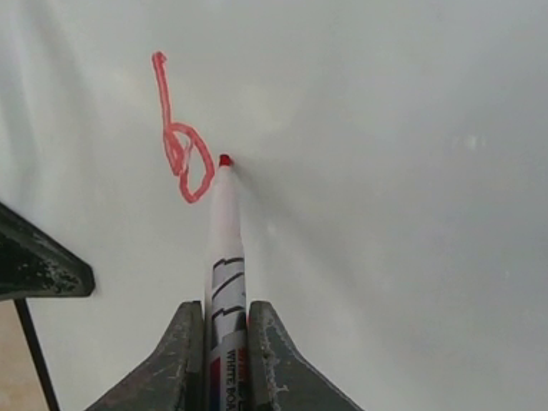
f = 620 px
The camera's distance to point (375, 133) comes out to 165 mm.
From the viewpoint of this photo, point (498, 13) is 143 mm away.
The depth of point (298, 92) is 165 mm.
